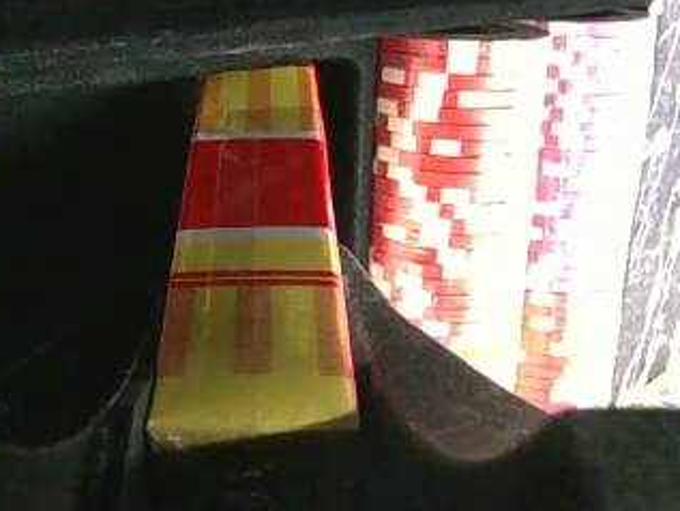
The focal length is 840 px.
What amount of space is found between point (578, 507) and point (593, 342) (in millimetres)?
182

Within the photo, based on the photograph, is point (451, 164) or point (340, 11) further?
point (451, 164)

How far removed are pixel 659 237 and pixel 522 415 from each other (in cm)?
28.7

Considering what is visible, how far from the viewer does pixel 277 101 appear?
13.9 centimetres

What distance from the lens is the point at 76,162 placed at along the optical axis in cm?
13.9

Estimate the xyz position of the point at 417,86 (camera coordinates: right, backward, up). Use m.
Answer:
(0.015, -0.166, 0.034)

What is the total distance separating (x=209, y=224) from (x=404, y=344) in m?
0.032

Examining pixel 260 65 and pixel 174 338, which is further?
pixel 260 65

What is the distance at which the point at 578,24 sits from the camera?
189 millimetres

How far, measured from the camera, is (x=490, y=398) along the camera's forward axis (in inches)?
3.35

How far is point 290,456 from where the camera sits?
3.45 inches

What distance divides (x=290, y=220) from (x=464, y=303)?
7.8 cm

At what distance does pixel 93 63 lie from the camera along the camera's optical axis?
0.115 meters

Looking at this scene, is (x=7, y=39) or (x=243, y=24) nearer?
(x=7, y=39)

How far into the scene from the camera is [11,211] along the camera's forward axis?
5.26 inches

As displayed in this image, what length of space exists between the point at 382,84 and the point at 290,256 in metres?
0.073

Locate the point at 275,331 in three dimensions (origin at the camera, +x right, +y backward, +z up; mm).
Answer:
(-7, -97, -8)

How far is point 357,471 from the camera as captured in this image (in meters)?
0.089

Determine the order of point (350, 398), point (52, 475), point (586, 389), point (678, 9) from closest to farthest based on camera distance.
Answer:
point (52, 475) < point (350, 398) < point (586, 389) < point (678, 9)

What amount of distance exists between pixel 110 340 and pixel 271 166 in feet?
0.126

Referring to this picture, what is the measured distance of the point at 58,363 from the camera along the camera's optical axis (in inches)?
3.45

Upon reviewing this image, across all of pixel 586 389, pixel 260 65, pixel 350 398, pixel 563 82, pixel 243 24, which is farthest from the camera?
pixel 586 389

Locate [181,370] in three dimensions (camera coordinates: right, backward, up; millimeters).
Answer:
(-17, -92, -12)
